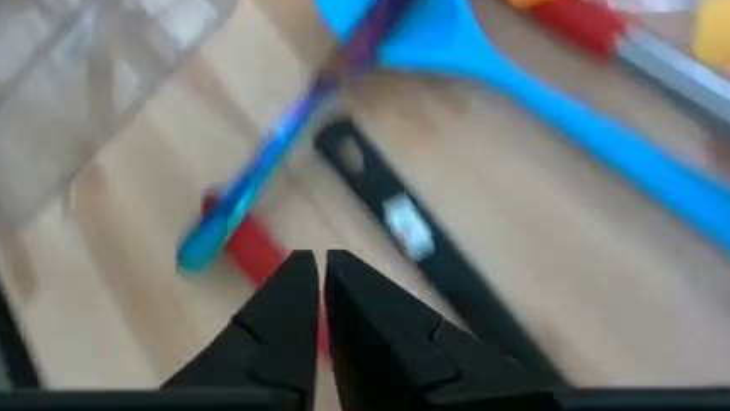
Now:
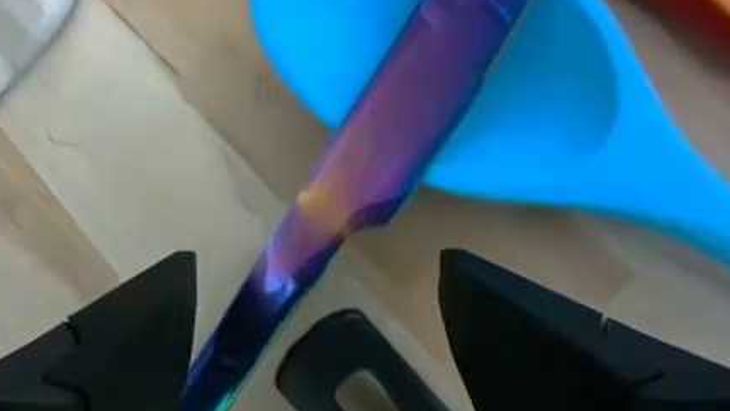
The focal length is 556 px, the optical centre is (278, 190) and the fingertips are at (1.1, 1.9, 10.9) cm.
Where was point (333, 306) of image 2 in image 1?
[341, 120]
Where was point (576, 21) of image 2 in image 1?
out of view
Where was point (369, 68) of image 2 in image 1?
[359, 13]
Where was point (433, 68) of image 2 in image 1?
[378, 8]
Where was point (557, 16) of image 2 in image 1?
out of view
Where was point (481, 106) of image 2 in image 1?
[401, 26]
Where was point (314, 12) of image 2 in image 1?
out of view
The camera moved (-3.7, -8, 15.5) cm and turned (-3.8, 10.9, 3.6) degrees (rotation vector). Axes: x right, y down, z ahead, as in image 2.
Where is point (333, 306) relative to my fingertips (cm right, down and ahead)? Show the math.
Match in image 1: (341, 120)
Lens distortion: small
Without the rotation = (341, 120) rotated by (3.8, -10.9, -3.6) degrees = (229, 82)
Shift in y = 82 - 306 = -224 px
Pixels from centre = 82 - 190 = -108 px
Depth = (focal length · move down - pixels from centre · move ahead) / shift = (556 · (-8) - (-108) · 15.5) / (-224) = (-4448 - (-1674)) / (-224) = -2774 / (-224) = 12.4 cm
Right of the camera = (x - centre x) · depth / focal length = (333 - 278) · 12.4 / 556 = 1.2 cm
Down from the camera = (y - centre y) · depth / focal length = (306 - 190) · 12.4 / 556 = 2.6 cm
From the fingertips = (right, down, depth) - fingertips = (1.2, 2.6, 12.4) - (1.1, 1.9, 10.9) = (0.1, 0.7, 1.5) cm
Between the fingers? maybe
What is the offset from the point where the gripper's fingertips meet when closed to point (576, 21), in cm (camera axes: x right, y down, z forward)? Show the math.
Match in image 1: out of view, so can't triangulate
Depth ≈ 10.4 cm
Right of the camera = (x - centre x) · depth / focal length = (576 - 278) · 10.4 / 556 = 5.6 cm
Down from the camera = (y - centre y) · depth / focal length = (21 - 190) · 10.4 / 556 = -3.2 cm
From the fingertips = (right, down, depth) - fingertips = (5.6, -3.2, 10.4) - (1.1, 1.9, 10.9) = (4.5, -5.1, -0.5) cm
Between the fingers? no
